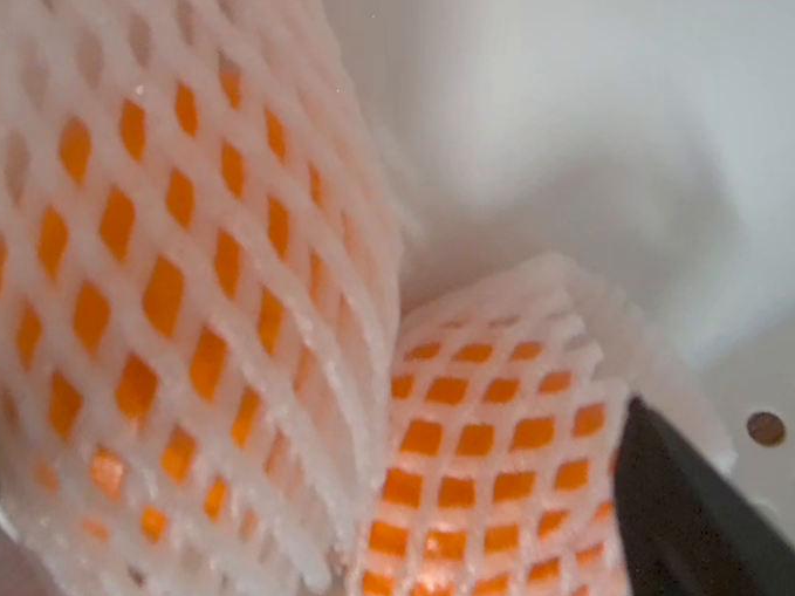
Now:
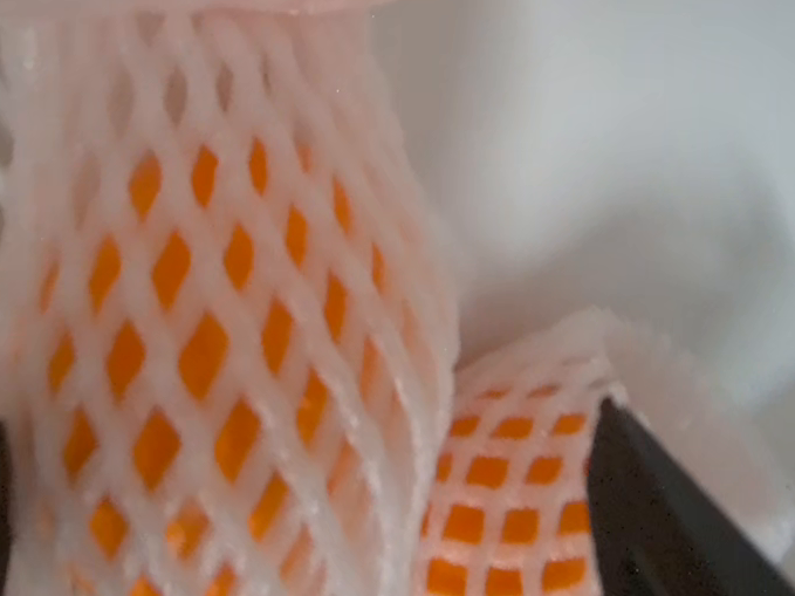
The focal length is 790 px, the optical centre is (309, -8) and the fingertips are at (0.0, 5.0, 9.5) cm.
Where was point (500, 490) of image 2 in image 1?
[458, 407]
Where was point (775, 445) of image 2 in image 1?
[718, 403]
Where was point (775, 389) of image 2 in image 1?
[720, 350]
